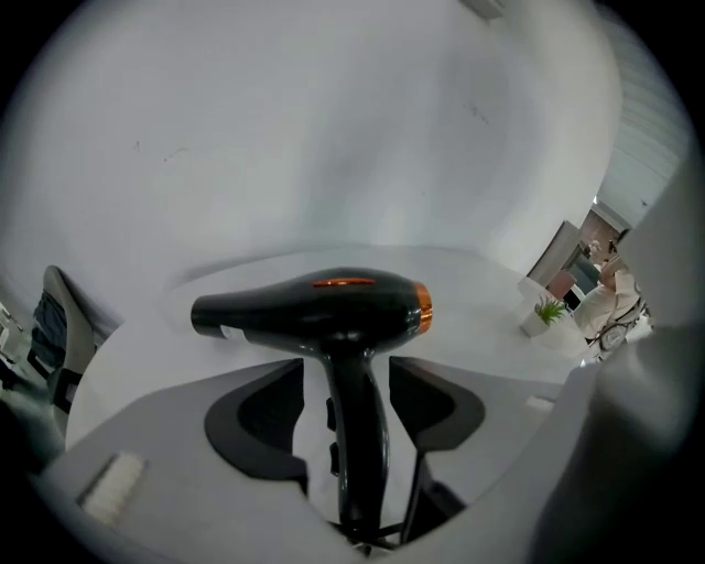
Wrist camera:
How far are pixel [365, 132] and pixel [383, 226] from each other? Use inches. 6.9
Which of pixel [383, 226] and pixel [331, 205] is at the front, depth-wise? pixel [331, 205]
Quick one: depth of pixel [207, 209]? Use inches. 8.3
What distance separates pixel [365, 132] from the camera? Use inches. 7.9
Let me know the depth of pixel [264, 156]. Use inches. 7.5
